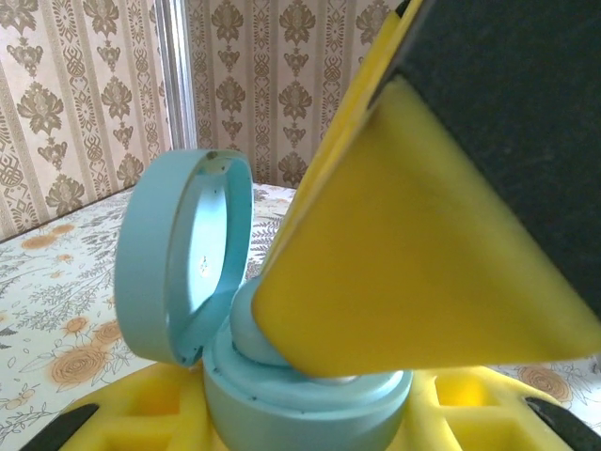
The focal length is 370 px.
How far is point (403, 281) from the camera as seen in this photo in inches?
1.49

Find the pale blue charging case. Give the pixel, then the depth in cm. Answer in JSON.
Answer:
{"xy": [309, 399], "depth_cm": 5.3}

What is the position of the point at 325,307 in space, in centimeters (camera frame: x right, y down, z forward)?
(0.3, 1.0, 4.5)

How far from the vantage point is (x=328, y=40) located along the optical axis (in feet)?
2.092

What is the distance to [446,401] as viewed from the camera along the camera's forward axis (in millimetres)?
69

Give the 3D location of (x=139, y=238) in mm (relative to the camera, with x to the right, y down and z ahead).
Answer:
(-23, 2, 52)

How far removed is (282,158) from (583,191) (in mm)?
743

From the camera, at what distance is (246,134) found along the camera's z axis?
0.769 meters

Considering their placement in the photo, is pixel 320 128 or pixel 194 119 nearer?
pixel 320 128

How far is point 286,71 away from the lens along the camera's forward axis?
686 mm

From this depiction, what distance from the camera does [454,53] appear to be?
0.031 meters

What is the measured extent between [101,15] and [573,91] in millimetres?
738

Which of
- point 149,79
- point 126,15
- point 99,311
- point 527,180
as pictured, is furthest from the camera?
point 149,79

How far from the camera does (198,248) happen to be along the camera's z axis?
8.4 cm

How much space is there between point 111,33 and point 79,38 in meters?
0.066

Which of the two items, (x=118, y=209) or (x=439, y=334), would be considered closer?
(x=439, y=334)

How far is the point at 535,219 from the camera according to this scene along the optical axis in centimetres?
3.2

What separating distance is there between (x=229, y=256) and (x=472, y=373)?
6.5cm
